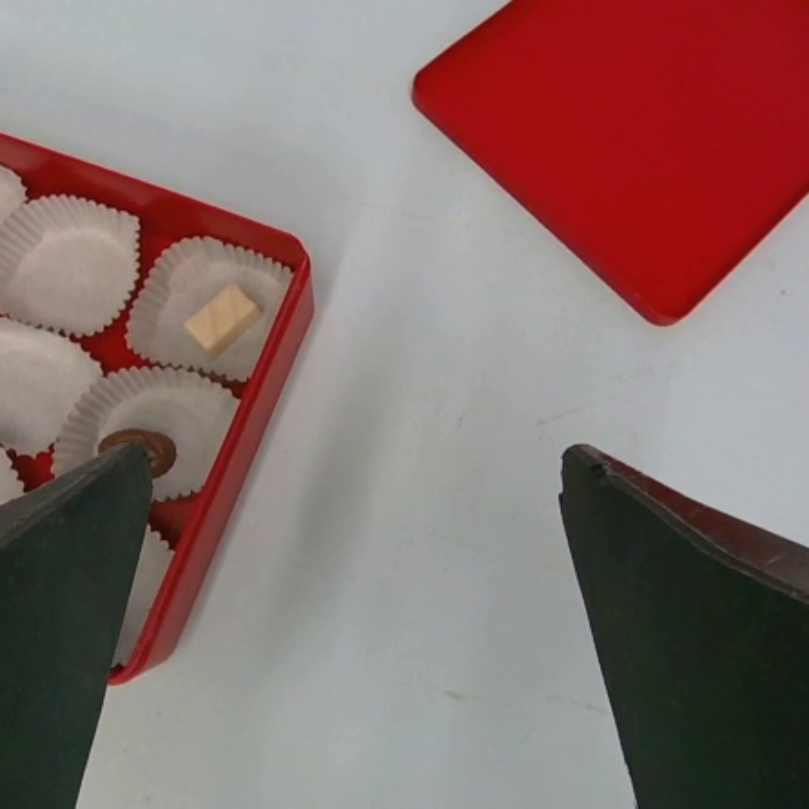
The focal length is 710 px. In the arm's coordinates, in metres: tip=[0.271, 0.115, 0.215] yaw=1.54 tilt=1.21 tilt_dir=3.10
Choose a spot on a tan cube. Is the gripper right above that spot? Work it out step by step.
Tan cube: at (220, 318)
Where the gripper would land: (354, 547)
Error right in the image: about -0.064 m
Error up in the image: about 0.108 m
Image right, in the arm's axes = (cos(yaw), sin(yaw)) = (cos(1.54), sin(1.54)) = (0.031, 1.000)
Image up, in the arm's axes = (-sin(yaw), cos(yaw)) = (-1.000, 0.031)
Move = error right * image right + error up * image up = -0.064 * (0.031, 1.000) + 0.108 * (-1.000, 0.031) = (-0.110, -0.061) m
Target = tip + move = (0.271, 0.115) + (-0.110, -0.061) = (0.161, 0.054) m
Length of the move = sqrt((-0.110)^2 + (-0.061)^2) = 0.126 m
Lined up (within 0.02 m)? 0.126 >= 0.02, so no
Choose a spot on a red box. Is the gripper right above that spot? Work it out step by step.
Red box: at (256, 414)
Where the gripper would land: (354, 547)
Error right in the image: about -0.043 m
Error up in the image: about 0.055 m
Image right, in the arm's axes = (cos(yaw), sin(yaw)) = (cos(1.54), sin(1.54)) = (0.031, 1.000)
Image up, in the arm's axes = (-sin(yaw), cos(yaw)) = (-1.000, 0.031)
Move = error right * image right + error up * image up = -0.043 * (0.031, 1.000) + 0.055 * (-1.000, 0.031) = (-0.056, -0.041) m
Target = tip + move = (0.271, 0.115) + (-0.056, -0.041) = (0.215, 0.074) m
Length of the move = sqrt((-0.056)^2 + (-0.041)^2) = 0.069 m
Lined up (within 0.02 m)? 0.069 >= 0.02, so no
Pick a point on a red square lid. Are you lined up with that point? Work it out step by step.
Red square lid: at (672, 106)
Where the gripper would land: (354, 547)
Error right in the image: about 0.185 m
Error up in the image: about 0.247 m
Image right, in the arm's axes = (cos(yaw), sin(yaw)) = (cos(1.54), sin(1.54)) = (0.031, 1.000)
Image up, in the arm's axes = (-sin(yaw), cos(yaw)) = (-1.000, 0.031)
Move = error right * image right + error up * image up = 0.185 * (0.031, 1.000) + 0.247 * (-1.000, 0.031) = (-0.241, 0.193) m
Target = tip + move = (0.271, 0.115) + (-0.241, 0.193) = (0.030, 0.308) m
Length of the move = sqrt((-0.241)^2 + 0.193^2) = 0.309 m
Lined up (within 0.02 m)? 0.309 >= 0.02, so no
